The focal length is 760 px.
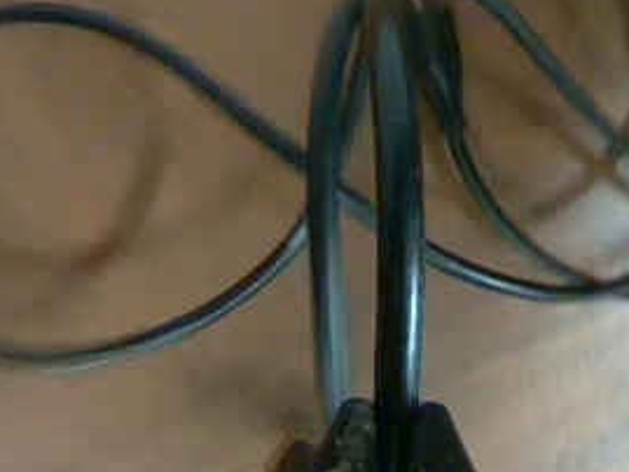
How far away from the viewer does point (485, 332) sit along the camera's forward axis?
260mm

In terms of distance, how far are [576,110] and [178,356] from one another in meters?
0.156

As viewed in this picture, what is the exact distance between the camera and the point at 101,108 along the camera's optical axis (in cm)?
23.3

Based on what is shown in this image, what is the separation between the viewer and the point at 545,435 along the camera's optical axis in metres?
0.268

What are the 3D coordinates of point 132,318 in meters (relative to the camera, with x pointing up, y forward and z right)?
(-0.025, 0.241, -0.054)

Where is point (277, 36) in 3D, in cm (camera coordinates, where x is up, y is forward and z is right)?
(6.3, 23.9, -1.1)

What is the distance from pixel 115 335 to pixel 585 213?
0.161 m

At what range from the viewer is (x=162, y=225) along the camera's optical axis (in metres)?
0.239

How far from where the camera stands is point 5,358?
236mm

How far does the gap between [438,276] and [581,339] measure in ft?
0.195

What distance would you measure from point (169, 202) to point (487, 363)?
0.391 ft

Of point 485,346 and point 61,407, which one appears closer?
point 61,407

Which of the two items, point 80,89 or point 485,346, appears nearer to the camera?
point 80,89

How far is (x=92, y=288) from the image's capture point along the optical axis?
238 millimetres

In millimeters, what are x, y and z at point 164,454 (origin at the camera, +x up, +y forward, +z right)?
(-66, 246, -45)

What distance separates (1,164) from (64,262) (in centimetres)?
3.3

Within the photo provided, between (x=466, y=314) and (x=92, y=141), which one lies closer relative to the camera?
(x=92, y=141)

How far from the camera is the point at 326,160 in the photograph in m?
0.244

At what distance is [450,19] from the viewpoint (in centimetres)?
24.7

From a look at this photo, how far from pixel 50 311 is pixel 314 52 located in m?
0.111

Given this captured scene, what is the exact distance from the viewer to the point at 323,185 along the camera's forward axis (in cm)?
24.4
